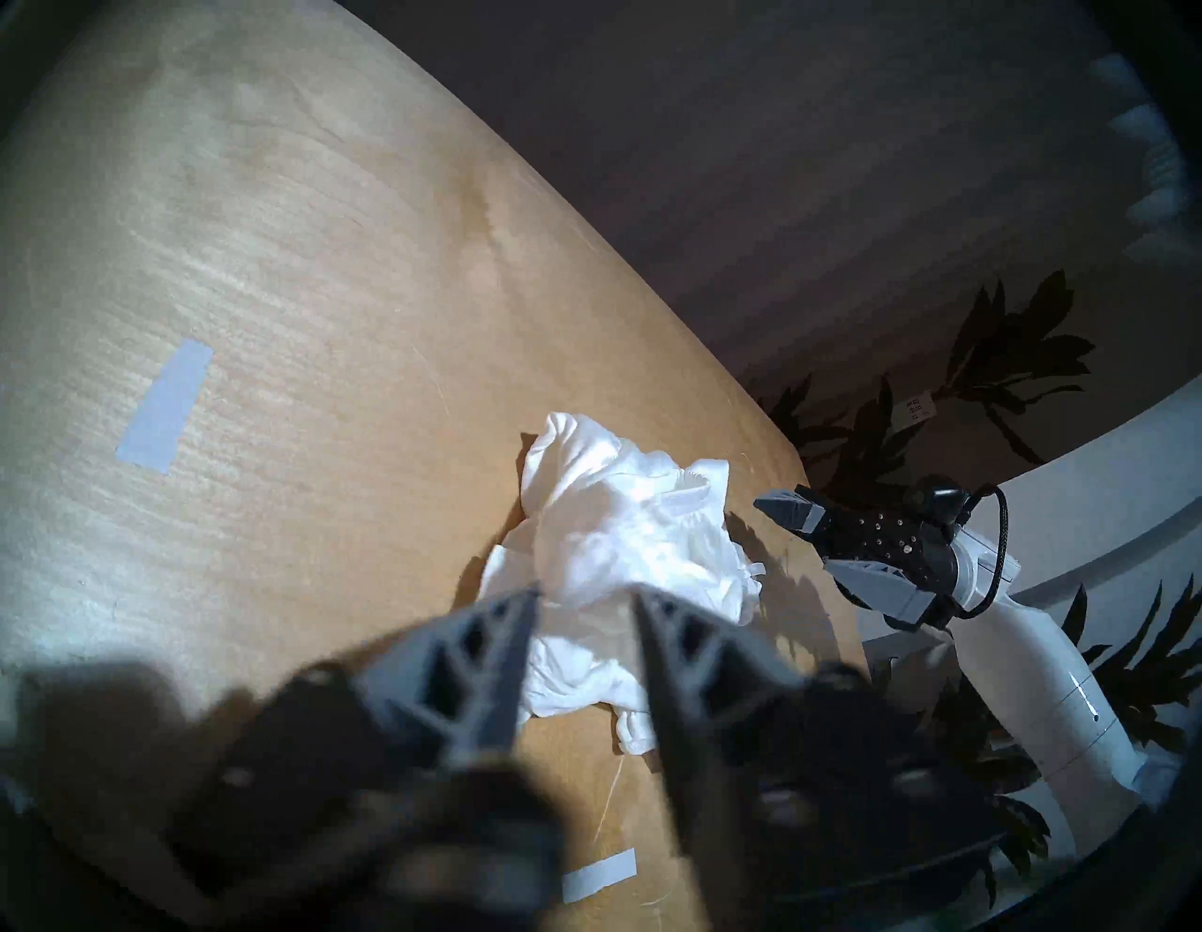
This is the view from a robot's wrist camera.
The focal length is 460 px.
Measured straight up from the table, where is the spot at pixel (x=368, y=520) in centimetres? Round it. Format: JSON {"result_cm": 0}
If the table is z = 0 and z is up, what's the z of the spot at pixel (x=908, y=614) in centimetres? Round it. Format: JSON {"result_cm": 12}
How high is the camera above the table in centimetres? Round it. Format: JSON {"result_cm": 14}
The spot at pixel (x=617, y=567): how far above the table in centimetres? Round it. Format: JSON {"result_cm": 6}
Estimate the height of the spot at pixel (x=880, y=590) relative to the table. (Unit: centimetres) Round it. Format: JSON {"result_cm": 11}
